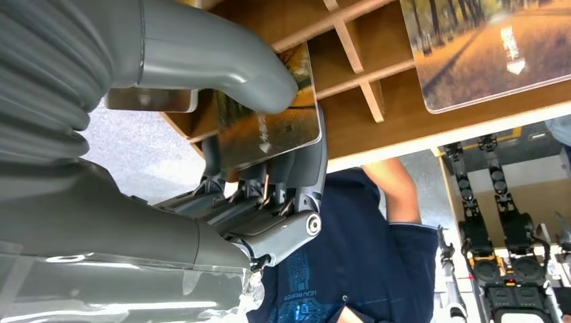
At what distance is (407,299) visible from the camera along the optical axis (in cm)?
66.1

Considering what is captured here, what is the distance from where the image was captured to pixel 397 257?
71.2 centimetres

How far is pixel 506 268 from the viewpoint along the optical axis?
167.4cm

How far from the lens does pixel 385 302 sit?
25.87 inches

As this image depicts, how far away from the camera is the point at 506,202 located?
184.7 centimetres

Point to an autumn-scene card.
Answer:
(269, 132)
